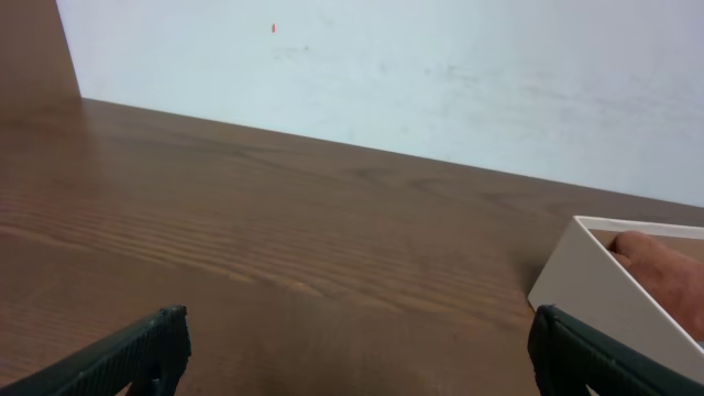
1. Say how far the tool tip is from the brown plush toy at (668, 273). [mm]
296 mm
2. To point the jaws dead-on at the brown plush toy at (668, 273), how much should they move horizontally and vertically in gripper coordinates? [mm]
238 mm right and 97 mm down
